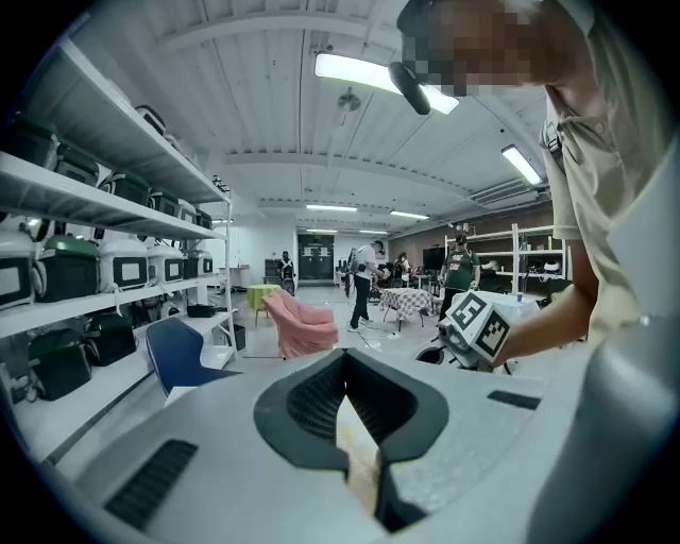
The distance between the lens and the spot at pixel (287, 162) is 2.14 m.
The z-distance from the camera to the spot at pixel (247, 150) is 1.94 m.
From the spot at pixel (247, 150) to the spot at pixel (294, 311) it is 2.53 m.
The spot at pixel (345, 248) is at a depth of 5.27 m.
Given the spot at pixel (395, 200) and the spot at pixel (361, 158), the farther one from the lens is the spot at pixel (395, 200).
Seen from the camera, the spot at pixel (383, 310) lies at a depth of 3.22 m.
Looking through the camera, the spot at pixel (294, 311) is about 1.77 m away.
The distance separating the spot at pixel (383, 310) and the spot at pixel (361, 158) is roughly 2.89 m.
